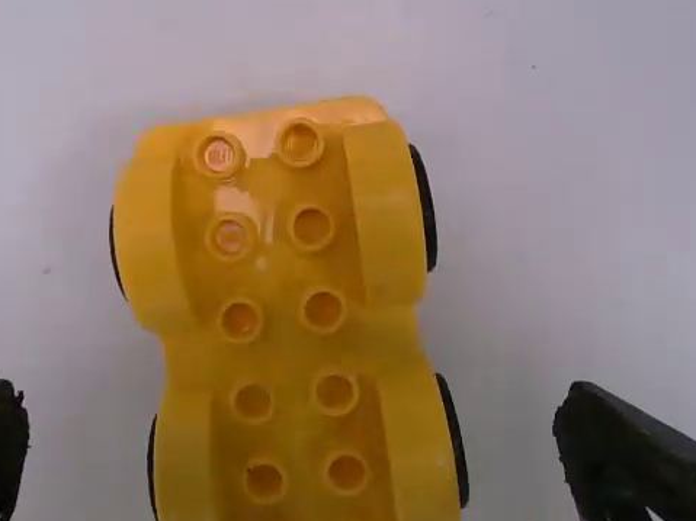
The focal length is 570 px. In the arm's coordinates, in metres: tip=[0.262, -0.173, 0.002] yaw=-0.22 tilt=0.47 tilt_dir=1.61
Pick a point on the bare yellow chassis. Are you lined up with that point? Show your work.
Bare yellow chassis: pixel (289, 350)
Where the gripper would land: (296, 390)
Gap right in the image ~ -0.001 m
Gap up in the image ~ 0.008 m
Image right, in the arm's axes = (cos(yaw), sin(yaw)) = (cos(-0.22), sin(-0.22)) = (0.976, -0.218)
Image up, in the arm's axes = (-sin(yaw), cos(yaw)) = (0.218, 0.976)
Move = gap right * image right + gap up * image up = -0.001 * (0.976, -0.218) + 0.008 * (0.218, 0.976) = (0.001, 0.008) m
Target = tip + move = (0.262, -0.173) + (0.001, 0.008) = (0.263, -0.165) m
Distance to move = sqrt(0.001**2 + 0.008**2) = 0.008 m
Lined up (within 0.02 m)? 0.008 < 0.02, so yes
